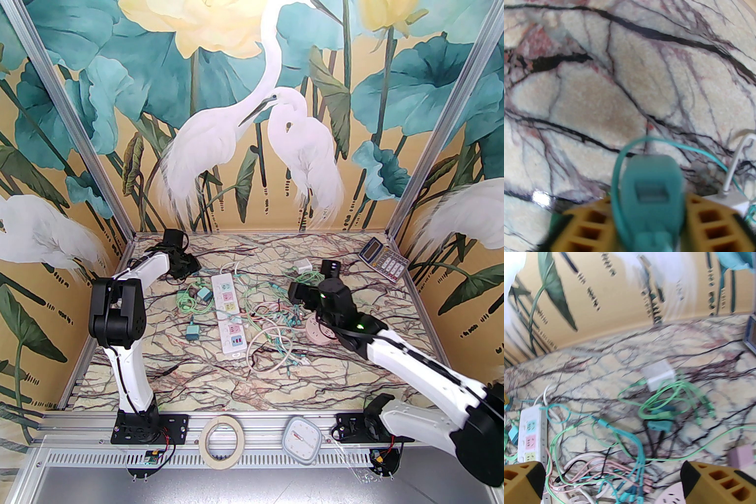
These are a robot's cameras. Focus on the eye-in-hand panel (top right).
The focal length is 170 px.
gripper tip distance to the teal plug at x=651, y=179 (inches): 1.5
